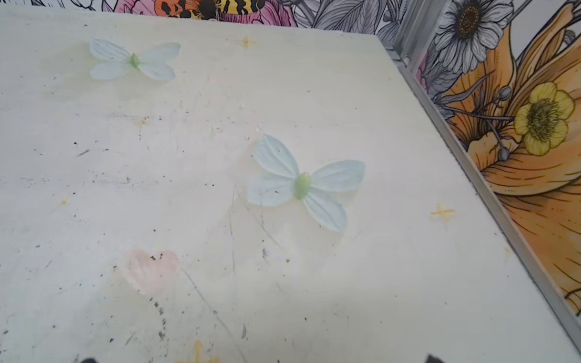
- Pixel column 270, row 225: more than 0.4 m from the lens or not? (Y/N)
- N.
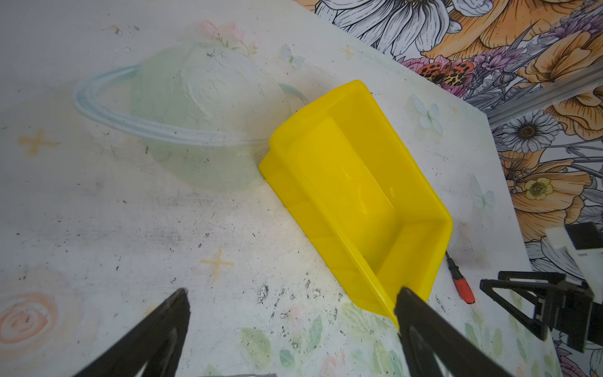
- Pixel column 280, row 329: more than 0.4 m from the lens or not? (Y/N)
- N.
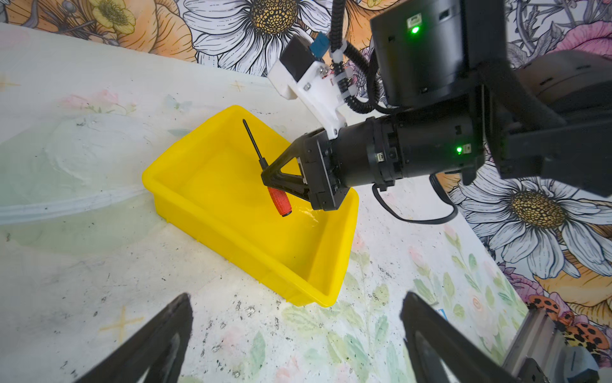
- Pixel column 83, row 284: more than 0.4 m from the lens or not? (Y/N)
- N.
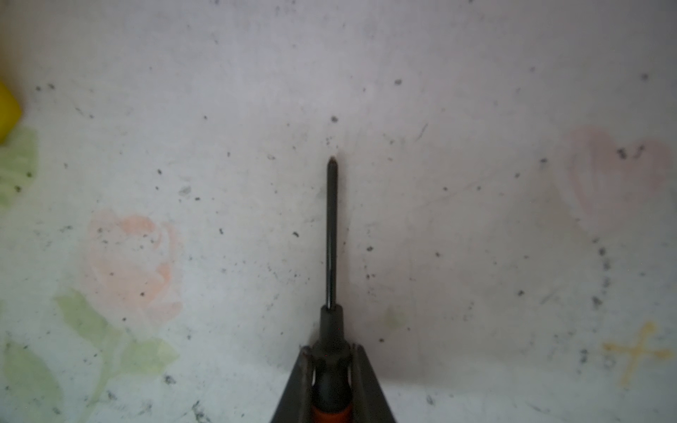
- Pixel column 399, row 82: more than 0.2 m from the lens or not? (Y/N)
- N.
